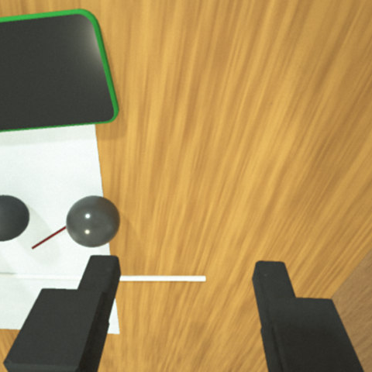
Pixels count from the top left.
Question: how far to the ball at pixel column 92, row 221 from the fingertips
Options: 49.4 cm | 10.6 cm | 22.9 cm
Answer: 10.6 cm

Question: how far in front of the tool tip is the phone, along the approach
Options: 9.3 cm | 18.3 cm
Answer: 9.3 cm

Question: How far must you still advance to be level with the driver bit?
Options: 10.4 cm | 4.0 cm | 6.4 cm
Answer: 10.4 cm

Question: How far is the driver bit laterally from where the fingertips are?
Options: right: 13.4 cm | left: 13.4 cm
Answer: left: 13.4 cm

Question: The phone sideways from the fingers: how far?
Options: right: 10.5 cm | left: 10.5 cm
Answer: left: 10.5 cm

